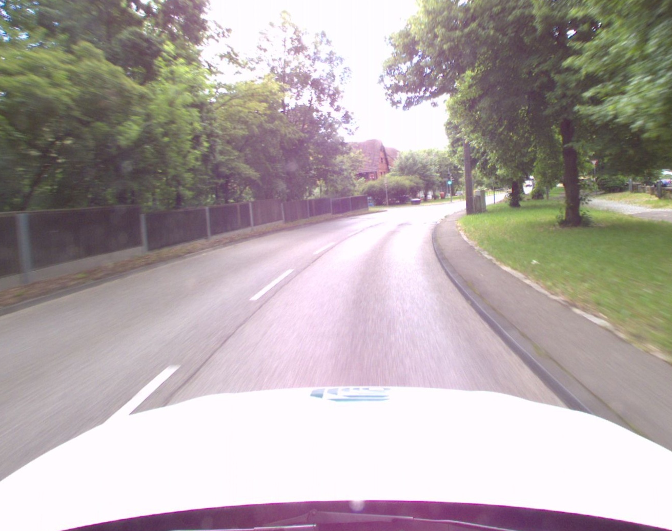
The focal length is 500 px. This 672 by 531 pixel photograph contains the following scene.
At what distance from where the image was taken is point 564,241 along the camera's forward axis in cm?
1106

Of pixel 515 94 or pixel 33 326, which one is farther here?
pixel 515 94

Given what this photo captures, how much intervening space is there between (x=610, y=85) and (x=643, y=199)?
22885 millimetres

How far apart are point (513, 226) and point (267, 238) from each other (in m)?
8.83

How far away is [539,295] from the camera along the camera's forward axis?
6833 millimetres

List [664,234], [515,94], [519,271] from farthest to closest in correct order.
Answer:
[515,94], [664,234], [519,271]

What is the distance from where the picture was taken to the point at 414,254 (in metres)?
13.0

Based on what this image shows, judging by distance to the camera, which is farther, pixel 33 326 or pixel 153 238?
pixel 153 238

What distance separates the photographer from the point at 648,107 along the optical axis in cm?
640

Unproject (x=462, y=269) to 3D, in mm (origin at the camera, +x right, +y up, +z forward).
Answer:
(2430, -49, 9581)

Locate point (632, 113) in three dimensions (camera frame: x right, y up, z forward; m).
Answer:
(4.43, 2.24, 7.09)

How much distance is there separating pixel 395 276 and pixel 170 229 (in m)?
6.88

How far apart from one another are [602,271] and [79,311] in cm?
764

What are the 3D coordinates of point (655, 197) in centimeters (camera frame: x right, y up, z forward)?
(1825, 389, 2773)

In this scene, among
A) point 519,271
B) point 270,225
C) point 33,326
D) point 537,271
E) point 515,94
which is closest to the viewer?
point 33,326

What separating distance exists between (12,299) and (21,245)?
3.83 feet

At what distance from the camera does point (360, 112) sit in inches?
1191

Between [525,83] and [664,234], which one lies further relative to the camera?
[525,83]

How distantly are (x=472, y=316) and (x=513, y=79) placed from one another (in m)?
8.32

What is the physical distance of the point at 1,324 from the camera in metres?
6.62

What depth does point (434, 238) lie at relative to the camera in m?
16.7

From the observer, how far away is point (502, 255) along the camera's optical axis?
10.5 metres

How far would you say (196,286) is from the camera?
29.0ft
